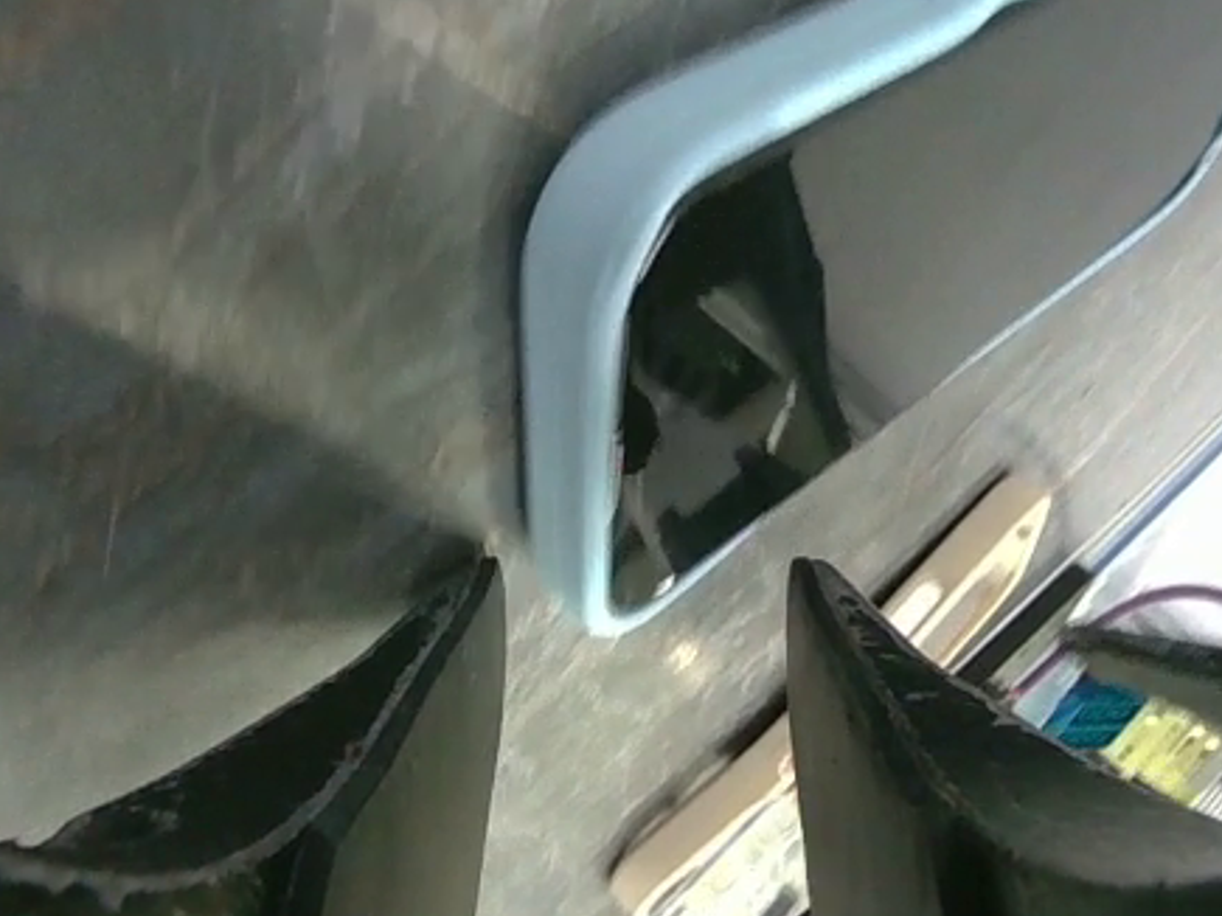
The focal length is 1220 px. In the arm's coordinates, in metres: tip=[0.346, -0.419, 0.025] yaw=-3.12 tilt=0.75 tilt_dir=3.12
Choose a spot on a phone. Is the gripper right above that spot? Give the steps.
Phone: at (832, 206)
Going straight down, the gripper lands at: (639, 573)
Gap right in the image ≈ 0.027 m
Gap up in the image ≈ 0.042 m
Image right, in the arm's axes = (cos(yaw), sin(yaw)) = (cos(-3.12), sin(-3.12)) = (-1.000, -0.022)
Image up, in the arm's axes = (-sin(yaw), cos(yaw)) = (0.022, -1.000)
Move = gap right × image right + gap up × image up = 0.027 × (-1.000, -0.022) + 0.042 × (0.022, -1.000) = (-0.026, -0.043) m
Goal = tip + move = (0.346, -0.419) + (-0.026, -0.043) = (0.320, -0.462) m
Length of the move = √((-0.026)² + (-0.043)²) = 0.050 m
Lined up (within 0.02 m)? 0.050 ≥ 0.02, so no
